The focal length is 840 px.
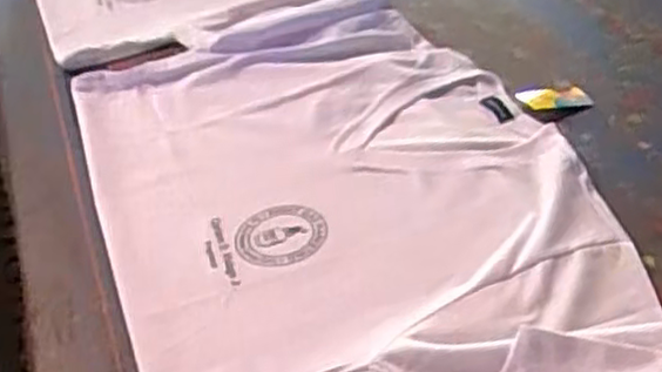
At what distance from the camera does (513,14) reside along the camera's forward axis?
95.2cm

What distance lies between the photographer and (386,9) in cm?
91.0

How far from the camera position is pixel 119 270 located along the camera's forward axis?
68.8cm

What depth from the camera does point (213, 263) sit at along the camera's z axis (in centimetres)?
67.7

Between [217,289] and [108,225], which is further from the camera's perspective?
[108,225]

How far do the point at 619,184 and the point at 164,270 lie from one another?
38.2cm

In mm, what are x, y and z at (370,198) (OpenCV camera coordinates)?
(34, 11, 714)

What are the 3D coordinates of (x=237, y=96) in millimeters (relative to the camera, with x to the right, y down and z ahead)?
(-93, -91, 857)

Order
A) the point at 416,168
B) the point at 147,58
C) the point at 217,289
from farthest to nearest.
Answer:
the point at 147,58
the point at 416,168
the point at 217,289

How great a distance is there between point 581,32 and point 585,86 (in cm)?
11.4

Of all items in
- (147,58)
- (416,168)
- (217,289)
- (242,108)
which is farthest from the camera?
(147,58)

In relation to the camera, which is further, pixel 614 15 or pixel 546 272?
pixel 614 15

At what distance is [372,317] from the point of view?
23.78 inches

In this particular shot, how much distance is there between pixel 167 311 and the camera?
2.106 feet

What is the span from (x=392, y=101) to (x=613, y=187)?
0.761 feet

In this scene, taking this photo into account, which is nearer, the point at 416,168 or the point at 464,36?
the point at 416,168

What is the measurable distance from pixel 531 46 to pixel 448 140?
0.653ft

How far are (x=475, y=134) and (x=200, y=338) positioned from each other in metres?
0.314

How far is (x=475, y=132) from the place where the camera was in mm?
766

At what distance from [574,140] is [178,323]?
1.237 ft

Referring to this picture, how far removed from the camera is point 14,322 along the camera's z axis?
891 mm

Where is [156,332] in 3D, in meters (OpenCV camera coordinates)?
(-0.124, 0.105, 0.625)

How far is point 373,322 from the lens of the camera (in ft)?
1.968
